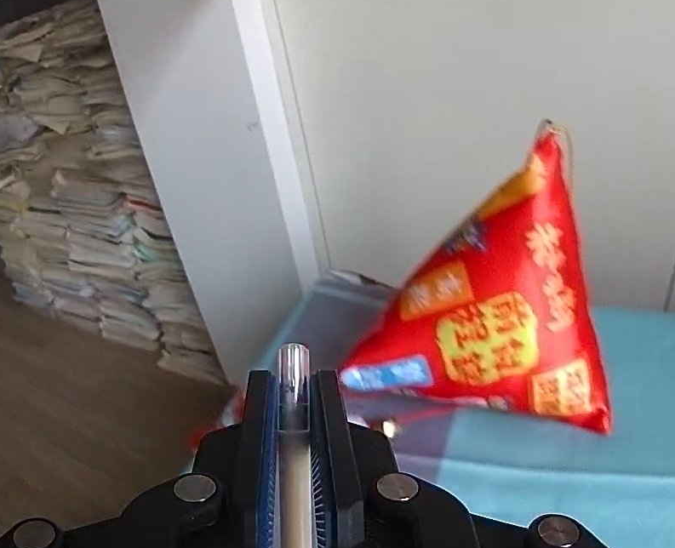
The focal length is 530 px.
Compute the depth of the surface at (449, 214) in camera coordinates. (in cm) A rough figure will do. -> roughly 70 cm
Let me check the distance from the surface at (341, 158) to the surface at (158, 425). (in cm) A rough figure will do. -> roughly 74 cm
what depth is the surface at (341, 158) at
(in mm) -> roughly 714 mm
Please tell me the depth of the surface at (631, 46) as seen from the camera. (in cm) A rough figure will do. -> roughly 47 cm
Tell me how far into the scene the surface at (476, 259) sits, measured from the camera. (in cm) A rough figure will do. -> roughly 32 cm
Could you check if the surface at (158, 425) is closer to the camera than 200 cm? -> yes
